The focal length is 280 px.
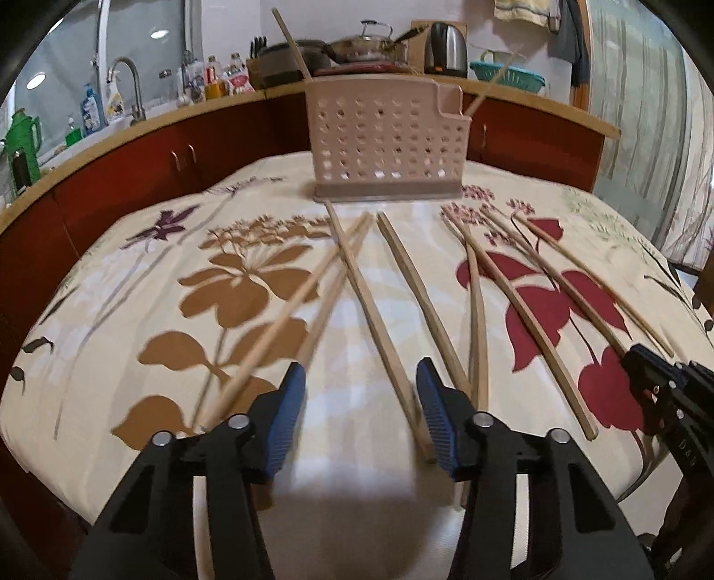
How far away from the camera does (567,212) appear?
0.307m

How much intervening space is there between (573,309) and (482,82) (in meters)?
0.635

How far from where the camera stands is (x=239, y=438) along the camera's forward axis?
0.068 m

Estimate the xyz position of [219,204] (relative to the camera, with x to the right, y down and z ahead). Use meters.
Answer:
(-0.194, -0.134, 0.330)

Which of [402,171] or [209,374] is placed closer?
[209,374]

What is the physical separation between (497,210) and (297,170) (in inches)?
13.51

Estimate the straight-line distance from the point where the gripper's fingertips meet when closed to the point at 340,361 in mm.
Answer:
19

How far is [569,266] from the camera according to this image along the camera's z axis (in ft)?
0.678

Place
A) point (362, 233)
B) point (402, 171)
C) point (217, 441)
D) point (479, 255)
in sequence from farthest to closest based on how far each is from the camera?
point (402, 171) > point (362, 233) > point (479, 255) > point (217, 441)

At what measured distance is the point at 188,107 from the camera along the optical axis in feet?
1.735

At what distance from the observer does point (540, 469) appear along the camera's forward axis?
0.057 meters

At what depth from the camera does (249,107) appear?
2.396 ft

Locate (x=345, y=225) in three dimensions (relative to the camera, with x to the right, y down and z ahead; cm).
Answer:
(-1.3, -7.1, 25.7)

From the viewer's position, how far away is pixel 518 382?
0.129m

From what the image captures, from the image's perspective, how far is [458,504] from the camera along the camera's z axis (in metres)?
0.087

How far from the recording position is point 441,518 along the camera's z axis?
8.3 centimetres

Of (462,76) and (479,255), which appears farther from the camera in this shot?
(462,76)

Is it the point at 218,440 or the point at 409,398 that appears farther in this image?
the point at 409,398

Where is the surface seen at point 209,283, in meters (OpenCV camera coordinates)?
(-0.123, -0.014, 0.201)

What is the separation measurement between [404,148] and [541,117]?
0.536 metres

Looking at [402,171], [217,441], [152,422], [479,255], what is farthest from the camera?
[402,171]

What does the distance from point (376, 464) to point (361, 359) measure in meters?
0.059

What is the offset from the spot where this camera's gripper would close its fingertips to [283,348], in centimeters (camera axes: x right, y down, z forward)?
(-4.4, -0.6, 2.3)

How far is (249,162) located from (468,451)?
3.401 feet

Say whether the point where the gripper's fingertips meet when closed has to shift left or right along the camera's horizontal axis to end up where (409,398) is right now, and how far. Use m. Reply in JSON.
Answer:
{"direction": "right", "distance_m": 0.026}

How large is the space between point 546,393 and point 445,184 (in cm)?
26.1

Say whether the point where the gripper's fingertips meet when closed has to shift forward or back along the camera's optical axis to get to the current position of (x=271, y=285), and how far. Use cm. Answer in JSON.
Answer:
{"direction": "forward", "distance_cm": 6.6}
